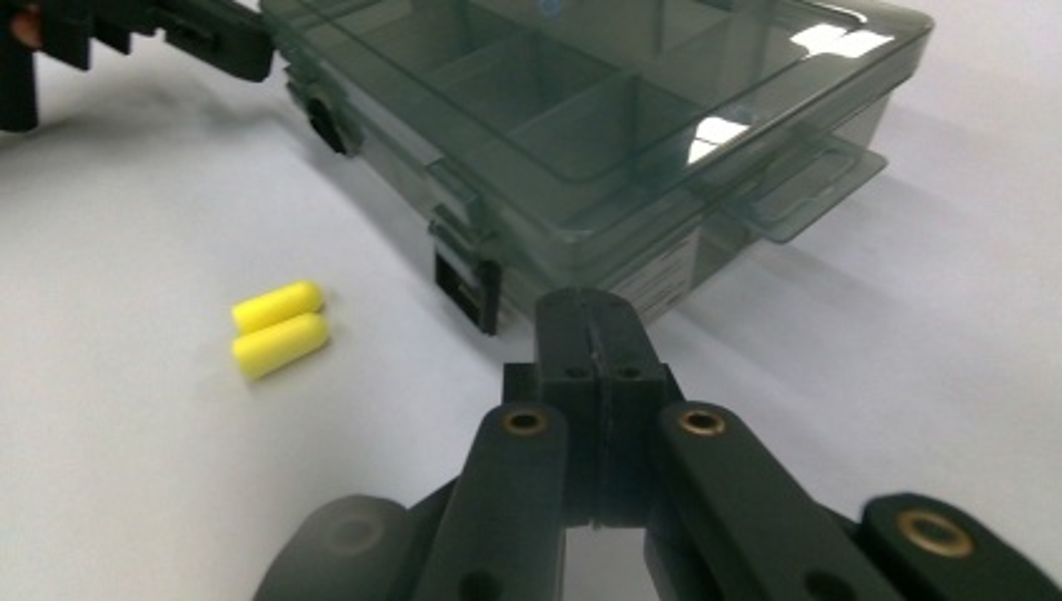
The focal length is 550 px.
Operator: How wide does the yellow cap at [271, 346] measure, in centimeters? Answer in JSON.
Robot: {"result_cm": 1.1}
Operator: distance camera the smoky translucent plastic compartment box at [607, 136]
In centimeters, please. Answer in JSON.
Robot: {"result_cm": 13.2}
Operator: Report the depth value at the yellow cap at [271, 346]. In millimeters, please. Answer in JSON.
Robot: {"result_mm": 148}
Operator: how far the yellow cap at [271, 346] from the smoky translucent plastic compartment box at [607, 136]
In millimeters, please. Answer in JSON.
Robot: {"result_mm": 105}
